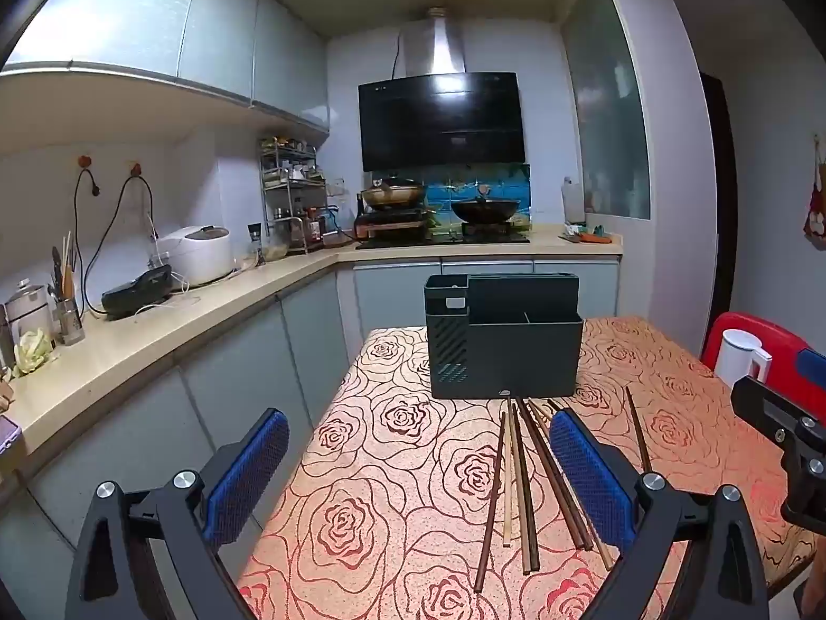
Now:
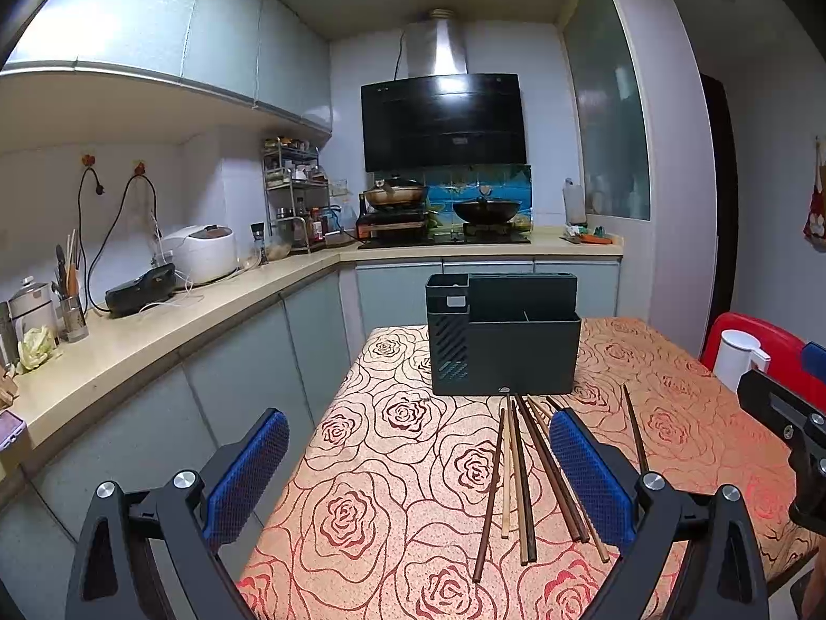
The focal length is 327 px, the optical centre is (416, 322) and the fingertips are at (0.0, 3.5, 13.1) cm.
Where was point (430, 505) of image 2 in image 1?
[429, 513]
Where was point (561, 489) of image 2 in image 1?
[564, 494]
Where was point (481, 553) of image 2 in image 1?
[482, 562]
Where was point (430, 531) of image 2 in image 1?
[429, 540]
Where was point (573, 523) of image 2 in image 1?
[576, 529]
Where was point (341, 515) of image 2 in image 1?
[339, 523]
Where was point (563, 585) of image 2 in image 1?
[566, 594]
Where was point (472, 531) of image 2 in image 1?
[473, 539]
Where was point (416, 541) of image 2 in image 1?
[415, 550]
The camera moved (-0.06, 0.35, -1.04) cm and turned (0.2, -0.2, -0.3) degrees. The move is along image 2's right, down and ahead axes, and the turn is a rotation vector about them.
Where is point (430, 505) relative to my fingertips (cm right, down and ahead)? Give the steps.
In image 1: (429, 513)
Lens distortion: too large to triangulate
Depth: about 27.8 cm
Right of the camera: about 1.3 cm
Down from the camera: about 17.6 cm
From the fingertips = (right, down, depth) - fingertips = (1.3, 17.6, 27.8) - (0.0, 3.5, 13.1) = (1.3, 14.1, 14.7) cm
Would the fingertips close on that exact spot? no
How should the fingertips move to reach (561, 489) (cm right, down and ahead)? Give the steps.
In image 1: (564, 494)
Lens distortion: too large to triangulate
Depth: about 26.9 cm
Right of the camera: about 14.4 cm
Down from the camera: about 16.5 cm
From the fingertips = (right, down, depth) - fingertips = (14.4, 16.5, 26.9) - (0.0, 3.5, 13.1) = (14.4, 13.0, 13.8) cm
Would the fingertips close on that exact spot? no
